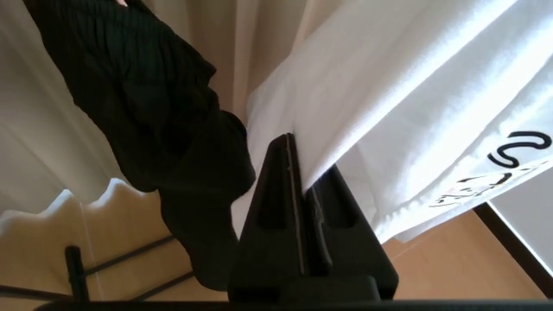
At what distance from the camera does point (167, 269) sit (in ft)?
3.47

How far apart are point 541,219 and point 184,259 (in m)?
1.50

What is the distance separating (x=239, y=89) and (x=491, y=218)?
1.35 m

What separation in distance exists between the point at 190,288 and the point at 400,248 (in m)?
0.92

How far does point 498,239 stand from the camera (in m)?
1.36

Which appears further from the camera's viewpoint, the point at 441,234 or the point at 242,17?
the point at 441,234

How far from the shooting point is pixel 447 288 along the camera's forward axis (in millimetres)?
1203

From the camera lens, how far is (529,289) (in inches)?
49.18

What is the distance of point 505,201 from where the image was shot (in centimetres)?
129.4

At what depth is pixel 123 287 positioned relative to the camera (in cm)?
100.6

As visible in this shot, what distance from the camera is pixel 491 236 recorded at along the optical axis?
136.2 centimetres

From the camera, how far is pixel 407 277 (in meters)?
1.20

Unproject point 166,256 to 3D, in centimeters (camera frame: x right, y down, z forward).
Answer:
(-41.7, 38.3, 108.1)

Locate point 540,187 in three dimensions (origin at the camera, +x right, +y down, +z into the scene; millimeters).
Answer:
(1105, 127, 1153)

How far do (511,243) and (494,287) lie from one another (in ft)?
0.77

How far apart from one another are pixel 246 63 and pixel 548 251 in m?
1.50

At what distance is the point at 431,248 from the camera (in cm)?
129.1

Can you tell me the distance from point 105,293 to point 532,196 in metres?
1.75

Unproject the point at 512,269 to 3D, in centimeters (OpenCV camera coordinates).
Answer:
(110.6, 51.9, 128.9)
